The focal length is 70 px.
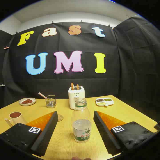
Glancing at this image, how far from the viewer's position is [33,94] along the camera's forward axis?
78.9 cm

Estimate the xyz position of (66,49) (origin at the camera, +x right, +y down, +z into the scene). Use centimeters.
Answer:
(-16.3, -43.2, 79.7)

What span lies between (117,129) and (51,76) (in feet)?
2.73

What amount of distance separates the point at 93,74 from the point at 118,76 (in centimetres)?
37.7

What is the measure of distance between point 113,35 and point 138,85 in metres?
0.93

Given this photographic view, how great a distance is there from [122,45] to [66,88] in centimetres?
105.9

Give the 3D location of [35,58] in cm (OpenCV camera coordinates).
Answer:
(-56.6, -31.5, 76.4)

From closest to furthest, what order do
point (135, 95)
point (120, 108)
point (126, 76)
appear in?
point (120, 108) → point (135, 95) → point (126, 76)

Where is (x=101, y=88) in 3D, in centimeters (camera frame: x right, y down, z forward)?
(26.1, 11.3, 87.2)

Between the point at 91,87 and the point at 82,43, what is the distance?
2.084 ft

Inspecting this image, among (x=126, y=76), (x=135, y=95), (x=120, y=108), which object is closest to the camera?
(x=120, y=108)

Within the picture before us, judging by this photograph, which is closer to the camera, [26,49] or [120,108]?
[120,108]

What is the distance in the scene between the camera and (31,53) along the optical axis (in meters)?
0.75

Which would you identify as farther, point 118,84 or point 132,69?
point 118,84

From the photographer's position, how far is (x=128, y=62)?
0.80m

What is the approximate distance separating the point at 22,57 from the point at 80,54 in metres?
0.81

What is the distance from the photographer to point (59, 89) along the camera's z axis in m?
0.81

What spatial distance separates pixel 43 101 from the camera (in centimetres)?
63.9

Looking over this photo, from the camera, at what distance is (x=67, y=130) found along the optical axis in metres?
0.25

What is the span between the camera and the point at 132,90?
769mm

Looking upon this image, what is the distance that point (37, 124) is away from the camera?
7.7 cm

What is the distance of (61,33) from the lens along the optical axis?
775 millimetres

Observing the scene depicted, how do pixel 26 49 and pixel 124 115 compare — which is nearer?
pixel 124 115
